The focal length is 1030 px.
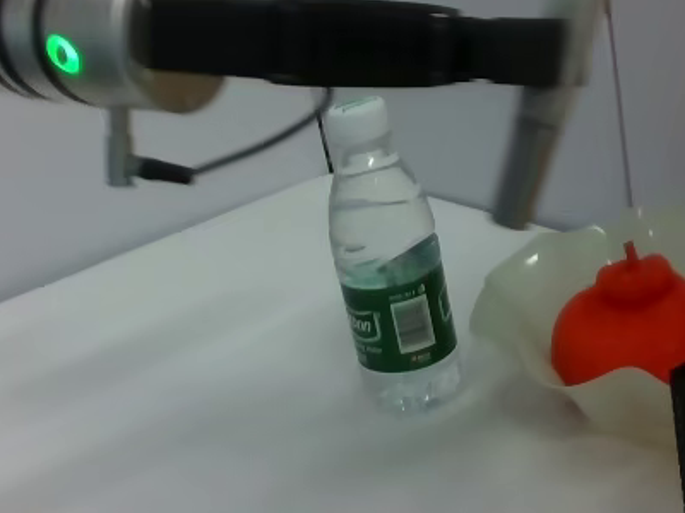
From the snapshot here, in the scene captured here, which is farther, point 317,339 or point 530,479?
point 317,339

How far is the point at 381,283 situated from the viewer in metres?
0.565

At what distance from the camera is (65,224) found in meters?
0.946

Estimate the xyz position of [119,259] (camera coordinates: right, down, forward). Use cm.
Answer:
(-20.6, 0.2, 95.6)

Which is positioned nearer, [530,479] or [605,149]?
[530,479]

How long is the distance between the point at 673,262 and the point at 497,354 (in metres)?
0.120

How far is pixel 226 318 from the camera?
77.9 centimetres

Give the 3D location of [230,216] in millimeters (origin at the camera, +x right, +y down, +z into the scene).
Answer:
(-109, -39, 1005)

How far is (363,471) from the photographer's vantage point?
55.3 centimetres

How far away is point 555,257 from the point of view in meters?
0.634

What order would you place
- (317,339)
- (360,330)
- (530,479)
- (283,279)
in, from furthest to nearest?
1. (283,279)
2. (317,339)
3. (360,330)
4. (530,479)

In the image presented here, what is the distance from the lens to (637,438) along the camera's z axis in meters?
0.526

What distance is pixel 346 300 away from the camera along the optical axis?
0.587 metres

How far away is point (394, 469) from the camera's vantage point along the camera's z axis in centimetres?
54.7

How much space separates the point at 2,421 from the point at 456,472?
1.085ft

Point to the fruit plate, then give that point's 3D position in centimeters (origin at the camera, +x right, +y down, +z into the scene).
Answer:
(538, 298), at (11.6, 2.5, 61.7)

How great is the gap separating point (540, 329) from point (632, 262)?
8.0 cm

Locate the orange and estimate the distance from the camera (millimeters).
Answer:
(634,320), 534 millimeters

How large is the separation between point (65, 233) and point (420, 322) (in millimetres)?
481
